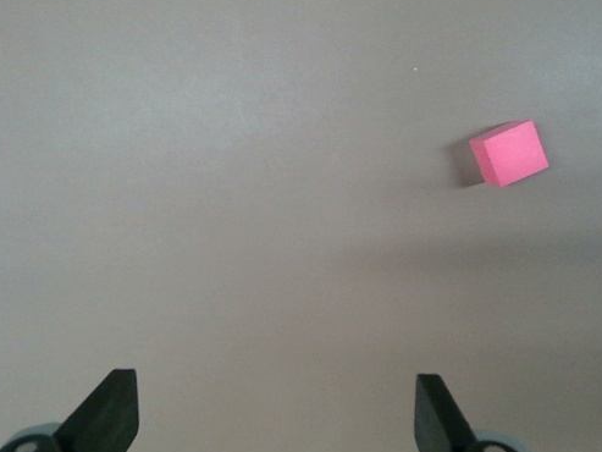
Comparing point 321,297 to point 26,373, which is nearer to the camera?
point 321,297

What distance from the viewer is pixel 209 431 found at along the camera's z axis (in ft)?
2.336

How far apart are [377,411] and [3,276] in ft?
1.903

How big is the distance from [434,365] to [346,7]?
19.35 inches

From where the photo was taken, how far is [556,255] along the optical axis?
2.030 feet

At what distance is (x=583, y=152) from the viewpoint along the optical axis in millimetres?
591

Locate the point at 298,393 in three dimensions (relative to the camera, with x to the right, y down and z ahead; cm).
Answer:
(-0.3, 24.4, 68.8)

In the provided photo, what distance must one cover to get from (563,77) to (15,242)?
77.2 cm

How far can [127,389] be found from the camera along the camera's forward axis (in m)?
0.144

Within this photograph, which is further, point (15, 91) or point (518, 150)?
point (15, 91)

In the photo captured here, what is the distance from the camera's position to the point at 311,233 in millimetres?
641

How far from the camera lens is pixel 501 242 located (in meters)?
0.621

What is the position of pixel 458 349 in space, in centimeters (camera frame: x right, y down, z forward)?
(21.9, 17.2, 65.4)

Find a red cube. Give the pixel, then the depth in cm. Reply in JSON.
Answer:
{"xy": [509, 153], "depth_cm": 54.2}

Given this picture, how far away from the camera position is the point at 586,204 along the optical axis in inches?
23.75

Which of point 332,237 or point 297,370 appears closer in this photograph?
point 332,237

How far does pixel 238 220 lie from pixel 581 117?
460 mm

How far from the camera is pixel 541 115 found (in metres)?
0.587
